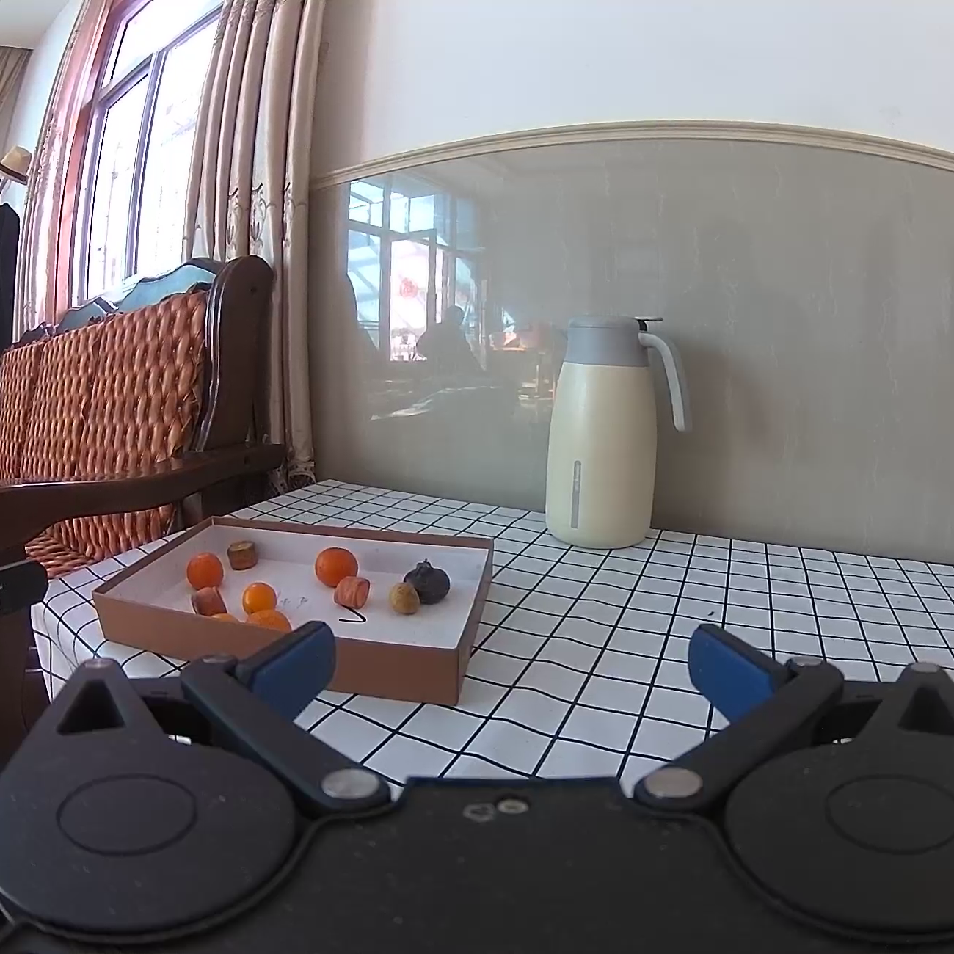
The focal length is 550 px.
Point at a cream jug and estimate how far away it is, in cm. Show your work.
Location: (603, 456)
Endpoints: (609, 548), (628, 317)
Size in the image = √((628 - 609)² + (548 - 317)²) = 232 px
Physical size ≈ 27.6 cm
Depth = focal length · physical size / size in the image = 550 · 27.6 / 232 = 65.4 cm
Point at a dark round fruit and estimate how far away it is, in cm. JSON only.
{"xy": [428, 582], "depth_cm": 50.7}
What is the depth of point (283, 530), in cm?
57.2
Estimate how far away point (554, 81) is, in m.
0.679
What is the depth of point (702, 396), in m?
0.706
